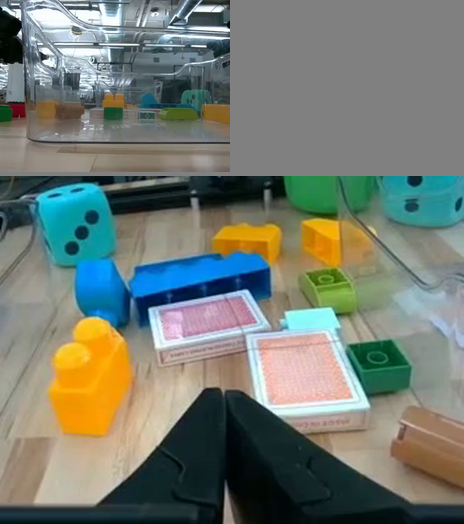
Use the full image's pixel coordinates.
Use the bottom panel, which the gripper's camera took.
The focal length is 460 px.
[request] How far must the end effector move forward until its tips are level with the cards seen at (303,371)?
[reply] 18.4 centimeters
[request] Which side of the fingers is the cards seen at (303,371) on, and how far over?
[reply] 6.9 centimeters right
